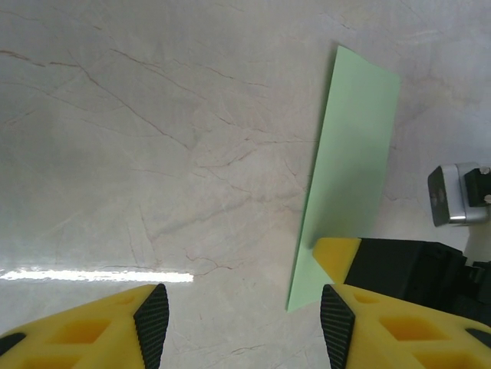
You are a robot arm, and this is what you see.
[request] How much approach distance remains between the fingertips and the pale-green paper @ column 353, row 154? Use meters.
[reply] 0.162
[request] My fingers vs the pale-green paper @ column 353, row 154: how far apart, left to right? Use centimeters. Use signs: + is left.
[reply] -9.0
